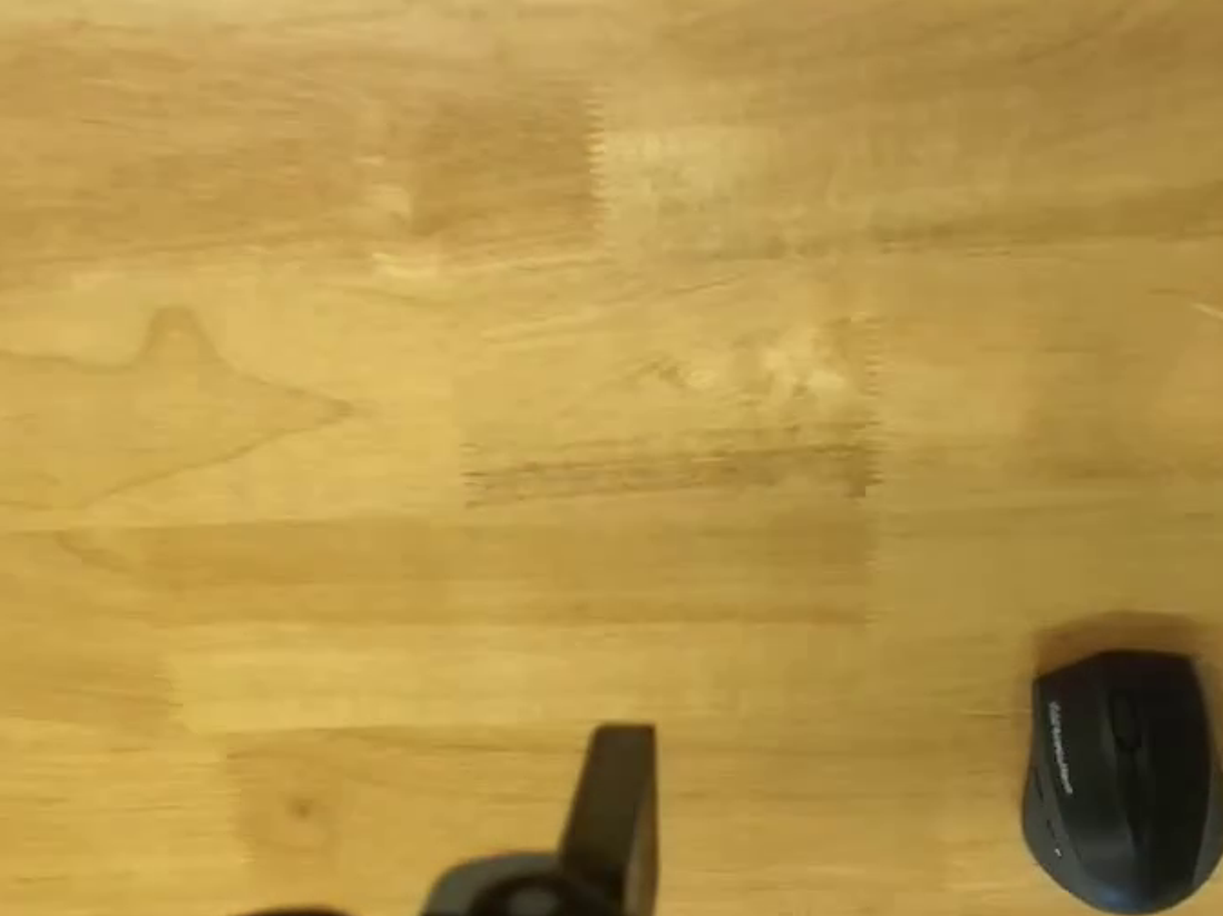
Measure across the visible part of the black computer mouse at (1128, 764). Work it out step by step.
Real span ≈ 9.2 cm
Endpoints: (1128, 652), (1128, 913)
Span in pixels = 913 − 652 = 261 px
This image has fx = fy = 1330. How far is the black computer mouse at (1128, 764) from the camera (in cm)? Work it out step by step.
Depth = focal length × real span ÷ span in pixels = 1330 × 9.2 ÷ 261 = 46.9 cm
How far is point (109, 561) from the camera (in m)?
0.451
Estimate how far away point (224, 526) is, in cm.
44.4
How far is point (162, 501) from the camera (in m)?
0.442
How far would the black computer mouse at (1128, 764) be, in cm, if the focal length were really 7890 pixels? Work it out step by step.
Depth = focal length × real span ÷ span in pixels = 7890 × 9.2 ÷ 261 = 278.1 cm
